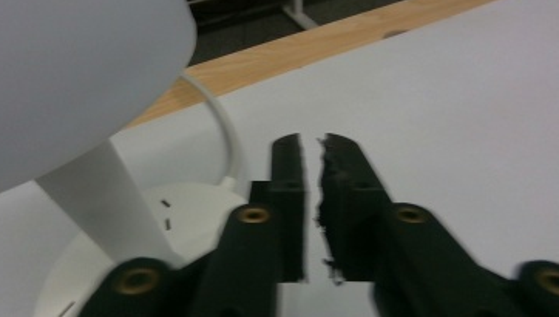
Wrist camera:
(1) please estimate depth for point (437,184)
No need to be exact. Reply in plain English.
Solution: The depth of point (437,184) is 22 centimeters.
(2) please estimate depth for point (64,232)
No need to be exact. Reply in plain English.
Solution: The depth of point (64,232) is 21 centimeters.
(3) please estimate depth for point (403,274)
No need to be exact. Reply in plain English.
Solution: The depth of point (403,274) is 6 centimeters.
